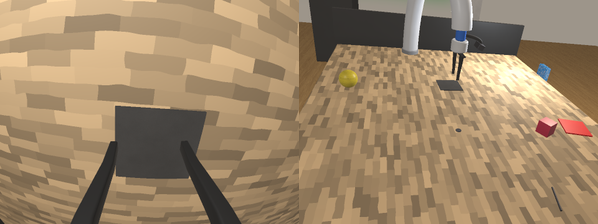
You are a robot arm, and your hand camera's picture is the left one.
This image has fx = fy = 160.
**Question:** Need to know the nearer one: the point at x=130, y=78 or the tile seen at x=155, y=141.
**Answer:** The point at x=130, y=78, by the look of it.

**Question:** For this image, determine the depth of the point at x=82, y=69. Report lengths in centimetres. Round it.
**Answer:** Around 15 cm.

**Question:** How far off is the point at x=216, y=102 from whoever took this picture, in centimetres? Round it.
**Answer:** Close to 17 cm.

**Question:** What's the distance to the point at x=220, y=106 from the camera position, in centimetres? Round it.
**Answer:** Roughly 17 cm from the viewpoint.

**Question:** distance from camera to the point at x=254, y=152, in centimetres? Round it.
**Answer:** I'd say 20 cm.

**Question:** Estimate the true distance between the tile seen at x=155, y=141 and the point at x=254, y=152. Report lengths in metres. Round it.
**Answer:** Around 0.15 m, point to point.

